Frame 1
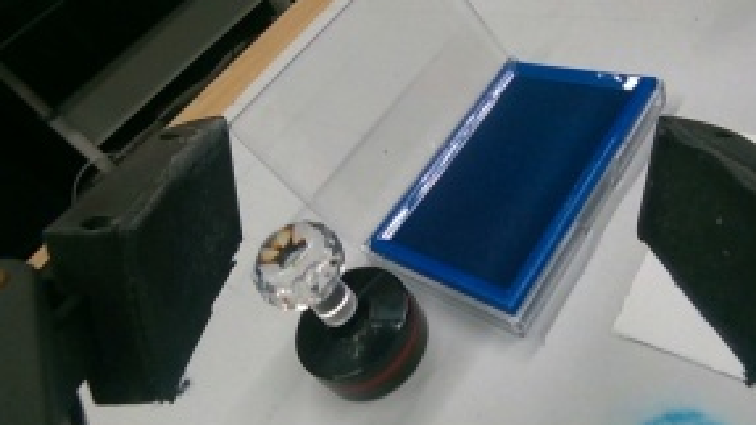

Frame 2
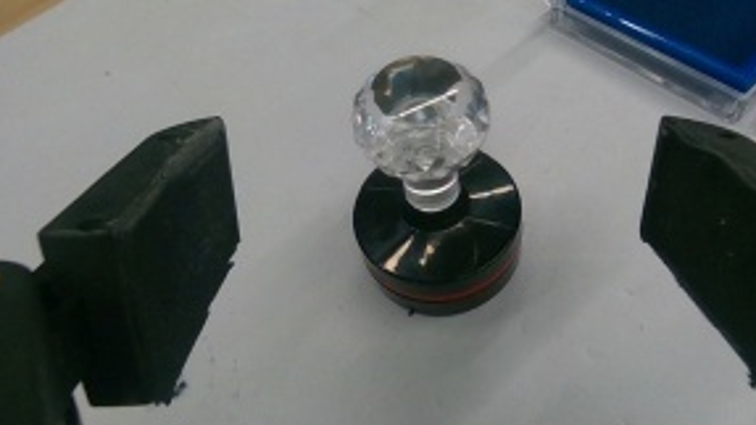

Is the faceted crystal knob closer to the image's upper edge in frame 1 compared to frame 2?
no
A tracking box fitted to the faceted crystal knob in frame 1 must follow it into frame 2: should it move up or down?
up
